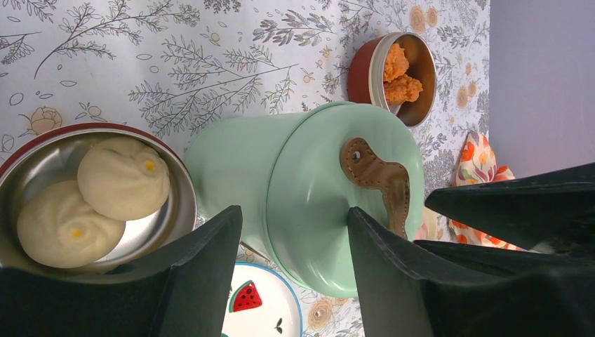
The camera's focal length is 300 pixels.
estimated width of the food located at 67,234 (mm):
54
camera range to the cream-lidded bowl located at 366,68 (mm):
335
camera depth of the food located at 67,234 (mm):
184
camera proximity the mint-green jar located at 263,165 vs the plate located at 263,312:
mint-green jar
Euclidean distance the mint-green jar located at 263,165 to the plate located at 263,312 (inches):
9.0
